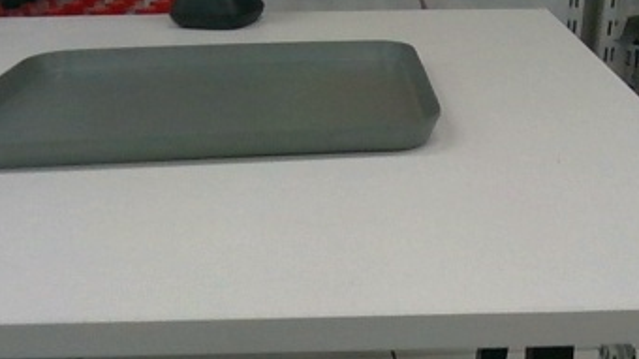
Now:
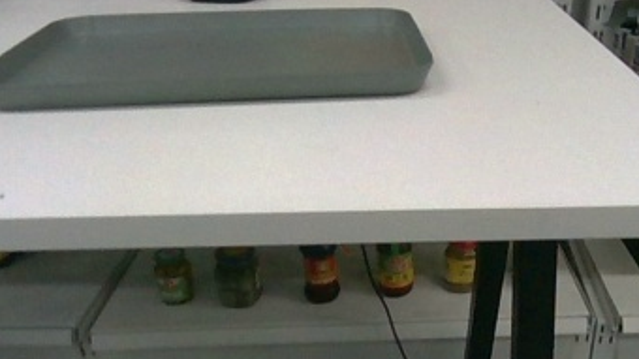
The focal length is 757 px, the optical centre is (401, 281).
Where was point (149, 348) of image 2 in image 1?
out of view
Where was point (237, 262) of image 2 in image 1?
hidden
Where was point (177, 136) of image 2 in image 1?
[154, 206]
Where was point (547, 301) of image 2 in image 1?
out of view
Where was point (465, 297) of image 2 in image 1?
hidden
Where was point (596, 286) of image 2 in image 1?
hidden
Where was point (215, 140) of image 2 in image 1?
[196, 211]
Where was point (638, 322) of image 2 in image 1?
out of view
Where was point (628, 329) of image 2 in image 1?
out of view
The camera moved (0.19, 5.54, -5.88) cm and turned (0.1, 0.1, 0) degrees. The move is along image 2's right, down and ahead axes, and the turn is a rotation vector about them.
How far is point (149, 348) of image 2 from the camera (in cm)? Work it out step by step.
In image 1: out of view, so can't triangulate
Depth ≈ 136.4 cm
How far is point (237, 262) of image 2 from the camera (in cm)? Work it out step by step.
In image 1: hidden, so can't triangulate
Depth ≈ 135.8 cm
